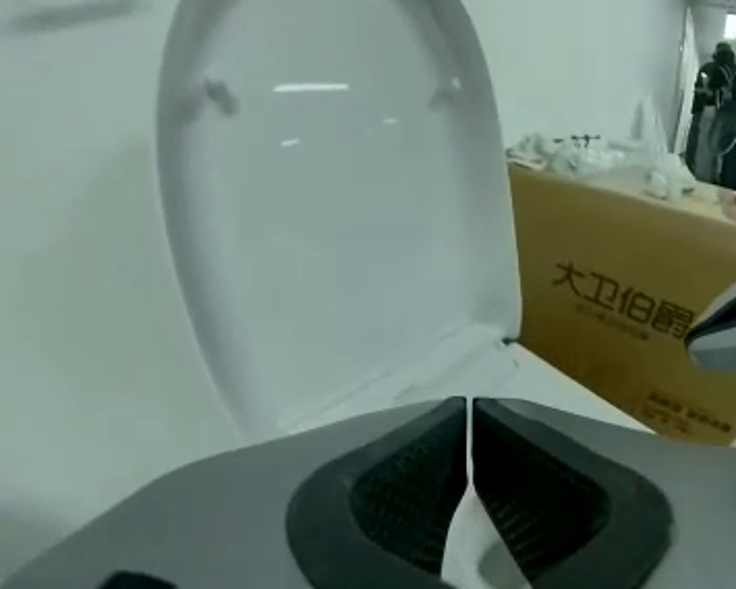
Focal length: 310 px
> Please give distance of the lid near (328, 173) from pixel (465, 262). Tell me briefly.
Best guess: 21.7cm.
> Which is farther from the spot the photo was taken from, pixel (349, 222) or pixel (465, 262)? Tell me briefly.
Pixel (465, 262) lies farther out.
> Depth of the lid near (328, 173) from the viewer? Tell me briefly.
Depth: 29.2cm.
> please estimate depth for pixel (461, 347)
Tell me briefly.
Its depth is about 42.5cm.
> distance camera pixel (411, 291)
Tell me briefly.
38.2cm, roughly.
